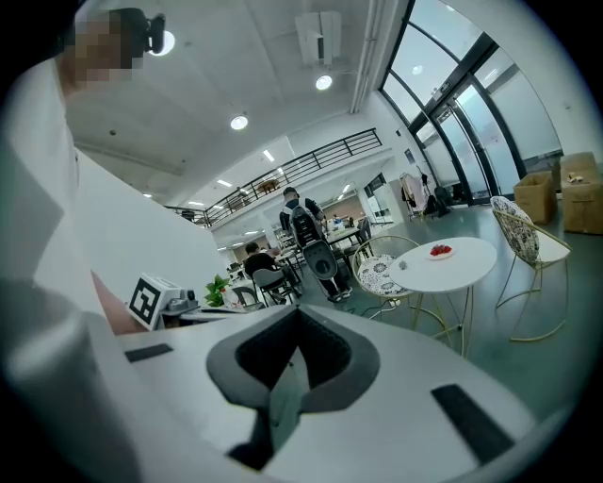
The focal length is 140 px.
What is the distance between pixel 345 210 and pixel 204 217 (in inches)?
236.27

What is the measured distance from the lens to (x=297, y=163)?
15.920ft

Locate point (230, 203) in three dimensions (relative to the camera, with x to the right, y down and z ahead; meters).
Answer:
(-2.907, -1.466, 5.523)

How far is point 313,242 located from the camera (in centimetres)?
165.2

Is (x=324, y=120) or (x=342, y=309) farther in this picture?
(x=324, y=120)

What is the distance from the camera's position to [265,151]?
5044mm

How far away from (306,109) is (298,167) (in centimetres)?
214.6

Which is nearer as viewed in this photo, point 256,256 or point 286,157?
point 256,256

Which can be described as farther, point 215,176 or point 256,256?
point 215,176

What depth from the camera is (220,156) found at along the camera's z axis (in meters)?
4.467

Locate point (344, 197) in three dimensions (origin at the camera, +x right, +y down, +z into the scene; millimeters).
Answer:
(1847, -1706, 5701)

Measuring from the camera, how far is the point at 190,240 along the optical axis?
2.675m

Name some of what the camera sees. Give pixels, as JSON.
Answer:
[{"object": "strawberries", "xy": [439, 249]}]

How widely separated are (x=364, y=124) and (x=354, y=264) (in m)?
5.929

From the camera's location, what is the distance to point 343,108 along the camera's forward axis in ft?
13.774

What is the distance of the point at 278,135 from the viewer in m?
4.609

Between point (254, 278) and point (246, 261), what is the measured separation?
0.960ft

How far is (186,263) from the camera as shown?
2.251 m
